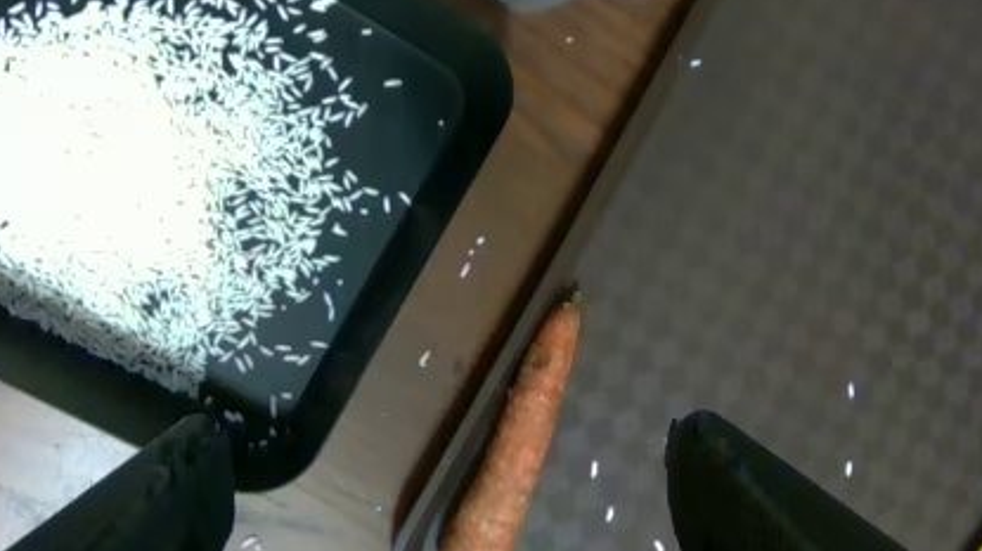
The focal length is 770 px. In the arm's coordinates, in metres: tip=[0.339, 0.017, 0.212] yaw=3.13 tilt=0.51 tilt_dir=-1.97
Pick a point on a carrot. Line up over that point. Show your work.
Carrot: at (481, 533)
Going straight down, the gripper lands at: (330, 271)
Gap right in the image ≈ 0.056 m
Gap up in the image ≈ -0.099 m
Image right, in the arm's axes = (cos(yaw), sin(yaw)) = (cos(3.13), sin(3.13)) = (-1.000, 0.012)
Image up, in the arm's axes = (-sin(yaw), cos(yaw)) = (-0.012, -1.000)
Move = gap right · image right + gap up · image up = 0.056 · (-1.000, 0.012) + (-0.099) · (-0.012, -1.000) = (-0.055, 0.100) m
Goal = tip + move = (0.339, 0.017) + (-0.055, 0.100) = (0.284, 0.117) m
Distance to move = √((-0.055)² + 0.100²) = 0.114 m
Already lined up (within 0.02 m)? 0.114 ≥ 0.02, so no
